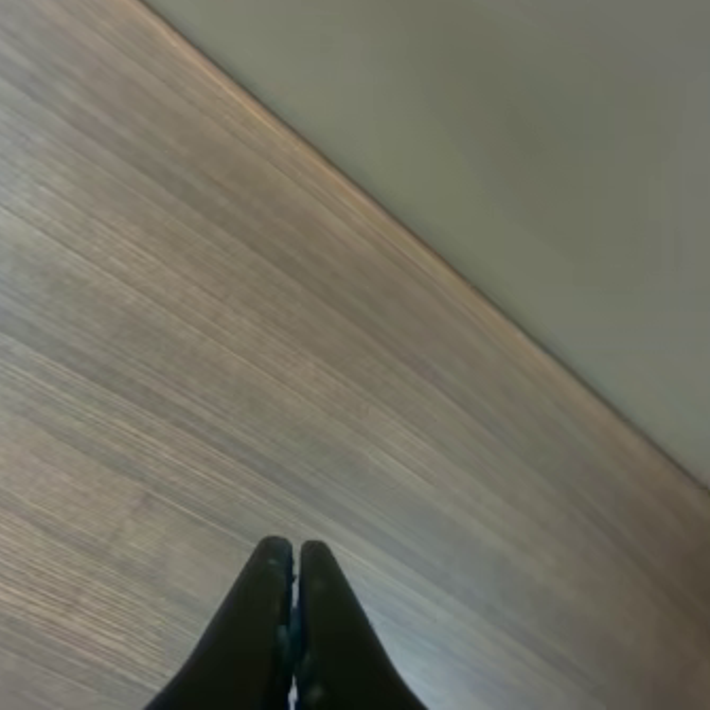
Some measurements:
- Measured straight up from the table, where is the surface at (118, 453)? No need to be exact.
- 0.00 metres
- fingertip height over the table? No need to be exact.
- 0.37 metres
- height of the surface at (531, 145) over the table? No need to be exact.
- 0.15 metres
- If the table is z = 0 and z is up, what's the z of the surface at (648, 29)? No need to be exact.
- 0.26 metres
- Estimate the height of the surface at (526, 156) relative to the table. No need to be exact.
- 0.15 metres
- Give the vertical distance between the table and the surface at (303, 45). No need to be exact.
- 0.08 metres
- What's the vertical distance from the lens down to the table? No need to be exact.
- 0.46 metres
